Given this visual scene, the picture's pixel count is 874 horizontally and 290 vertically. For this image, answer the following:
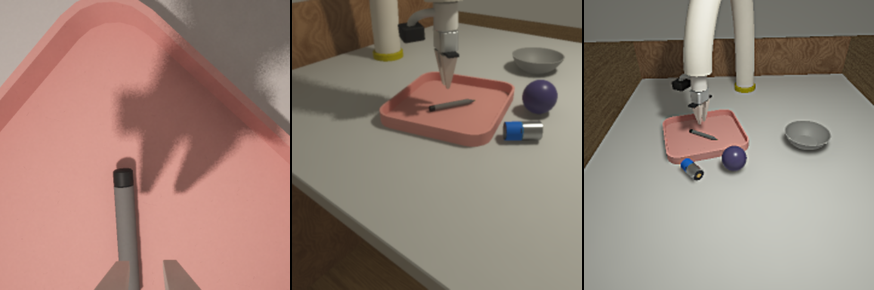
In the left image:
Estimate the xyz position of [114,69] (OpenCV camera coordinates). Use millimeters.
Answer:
(-20, -50, 138)

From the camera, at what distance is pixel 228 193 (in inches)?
5.59

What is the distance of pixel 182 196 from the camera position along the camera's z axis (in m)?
0.142

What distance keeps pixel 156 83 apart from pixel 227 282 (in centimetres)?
14.5

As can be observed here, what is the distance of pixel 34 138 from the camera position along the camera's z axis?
0.142 meters

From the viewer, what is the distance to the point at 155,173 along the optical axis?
0.142 m

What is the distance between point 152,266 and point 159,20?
0.156 meters

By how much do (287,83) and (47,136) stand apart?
165mm

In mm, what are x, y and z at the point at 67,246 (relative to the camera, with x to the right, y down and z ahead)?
(-53, 70, 145)

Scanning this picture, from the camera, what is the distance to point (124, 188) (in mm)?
130

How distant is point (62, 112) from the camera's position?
140mm

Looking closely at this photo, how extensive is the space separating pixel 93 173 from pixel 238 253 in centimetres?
11.3

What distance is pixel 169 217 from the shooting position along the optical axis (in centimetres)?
14.3

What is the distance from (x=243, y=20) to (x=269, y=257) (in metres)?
0.161

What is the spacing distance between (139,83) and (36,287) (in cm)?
15.6

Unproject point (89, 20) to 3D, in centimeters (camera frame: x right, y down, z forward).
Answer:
(-3.4, -7.5, 12.8)

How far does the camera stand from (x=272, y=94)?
0.462 feet

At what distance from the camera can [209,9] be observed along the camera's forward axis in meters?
0.138
